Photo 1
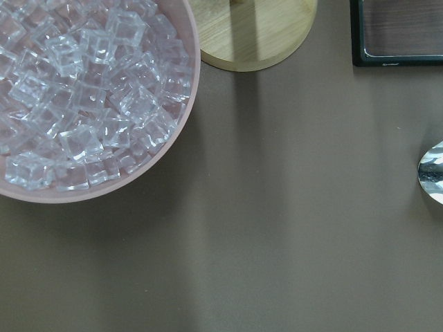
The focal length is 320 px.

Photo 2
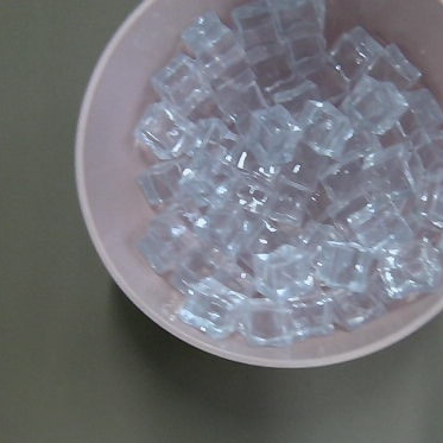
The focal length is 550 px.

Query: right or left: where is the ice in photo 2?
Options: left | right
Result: right
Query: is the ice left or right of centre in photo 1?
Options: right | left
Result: left
